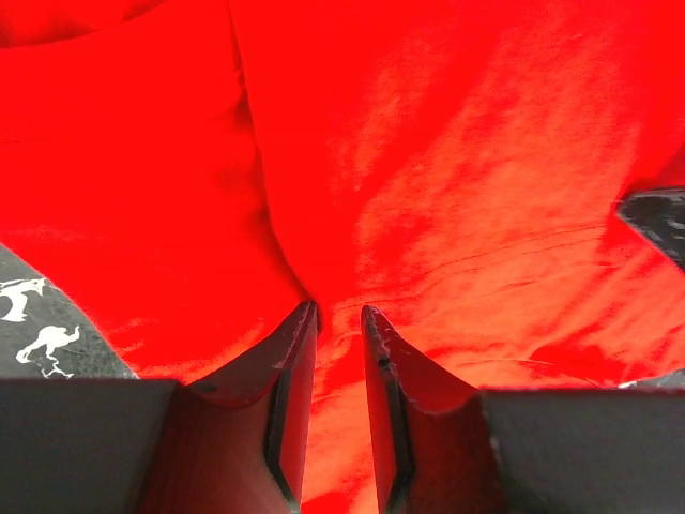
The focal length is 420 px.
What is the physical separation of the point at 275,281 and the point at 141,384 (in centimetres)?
11.8

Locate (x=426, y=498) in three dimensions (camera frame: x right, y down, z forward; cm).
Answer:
(1.3, 3.6, 6.3)

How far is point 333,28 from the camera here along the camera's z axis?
11.4 cm

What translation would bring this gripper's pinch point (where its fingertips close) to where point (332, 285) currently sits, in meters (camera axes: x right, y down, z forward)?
(-0.003, -0.010, 0.008)

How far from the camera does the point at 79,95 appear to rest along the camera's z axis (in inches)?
4.20

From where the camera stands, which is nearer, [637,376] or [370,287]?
[370,287]

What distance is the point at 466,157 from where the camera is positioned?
147 mm

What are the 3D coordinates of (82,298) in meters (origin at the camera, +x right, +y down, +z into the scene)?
(-0.081, 0.012, 0.128)

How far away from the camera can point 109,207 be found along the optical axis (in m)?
0.121

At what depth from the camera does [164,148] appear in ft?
0.387

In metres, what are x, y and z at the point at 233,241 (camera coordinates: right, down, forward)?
(-0.037, -0.006, 0.139)

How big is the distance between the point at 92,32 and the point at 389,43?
0.077m

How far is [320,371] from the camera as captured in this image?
0.592 feet

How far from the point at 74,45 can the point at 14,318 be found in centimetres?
9.2

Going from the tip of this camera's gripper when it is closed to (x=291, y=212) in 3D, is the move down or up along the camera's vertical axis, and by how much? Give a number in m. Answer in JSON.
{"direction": "up", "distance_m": 0.035}

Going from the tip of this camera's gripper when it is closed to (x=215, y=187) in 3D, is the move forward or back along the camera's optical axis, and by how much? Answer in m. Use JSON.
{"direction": "back", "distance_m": 0.021}

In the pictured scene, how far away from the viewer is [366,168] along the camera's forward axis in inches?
5.40

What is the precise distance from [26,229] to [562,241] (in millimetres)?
196

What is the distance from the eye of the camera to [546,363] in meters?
0.224

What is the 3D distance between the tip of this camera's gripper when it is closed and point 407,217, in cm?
4.3

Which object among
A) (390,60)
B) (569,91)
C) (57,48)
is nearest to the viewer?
(57,48)

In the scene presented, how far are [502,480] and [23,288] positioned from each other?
0.154 m

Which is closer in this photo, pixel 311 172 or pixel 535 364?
pixel 311 172

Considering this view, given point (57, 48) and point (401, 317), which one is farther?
point (401, 317)

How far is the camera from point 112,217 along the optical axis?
0.122 metres

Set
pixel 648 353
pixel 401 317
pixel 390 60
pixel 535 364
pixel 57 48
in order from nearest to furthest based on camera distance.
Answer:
pixel 57 48
pixel 390 60
pixel 401 317
pixel 535 364
pixel 648 353

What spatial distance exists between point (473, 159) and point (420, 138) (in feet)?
0.077
